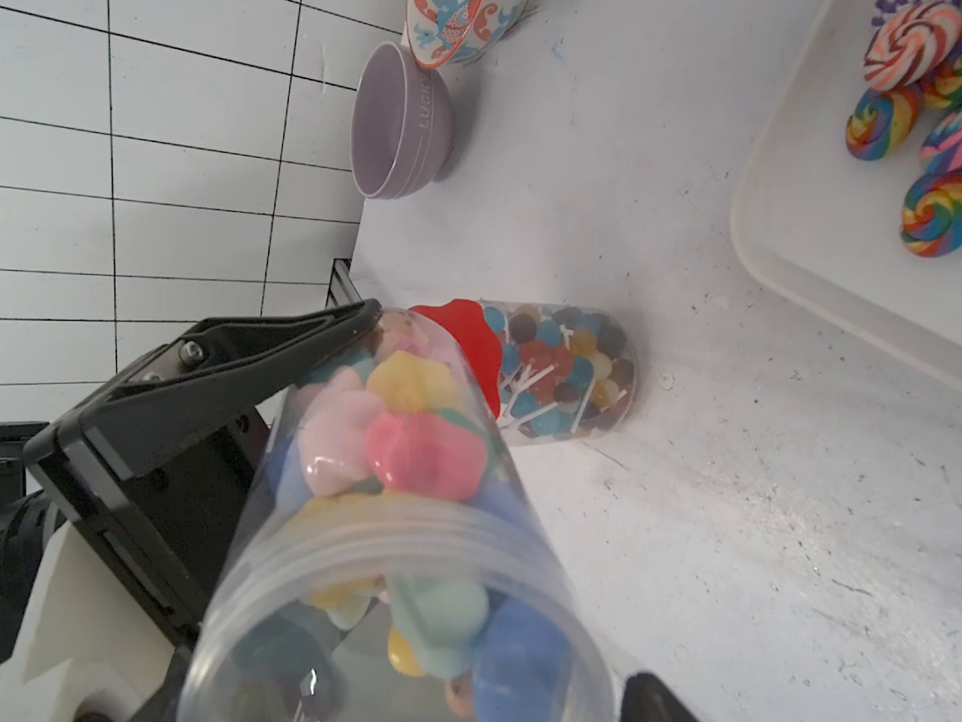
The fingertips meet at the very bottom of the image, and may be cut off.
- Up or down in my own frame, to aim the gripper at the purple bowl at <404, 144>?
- Up
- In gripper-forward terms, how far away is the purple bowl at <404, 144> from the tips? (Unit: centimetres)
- Roughly 39.8 centimetres
